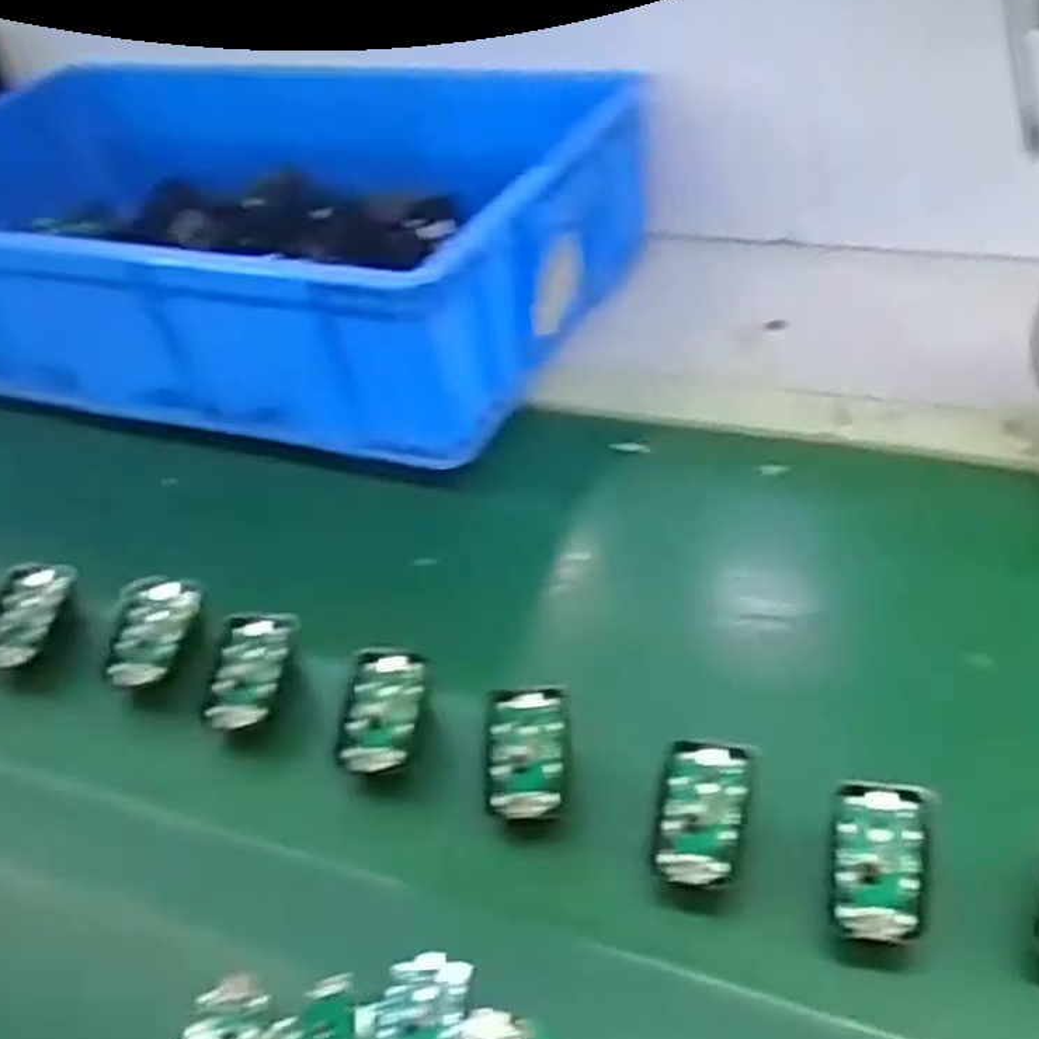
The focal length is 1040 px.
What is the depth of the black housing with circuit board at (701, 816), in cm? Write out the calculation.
Edge pixels: (714, 743), (692, 891)
Physical span ≈ 6.9 cm
Apparent span = sqrt((714 - 692)^2 + (891 - 743)^2) = 150 px
Distance = focal length * physical span / apparent span = 1040 * 6.9 / 150 = 47.8 cm
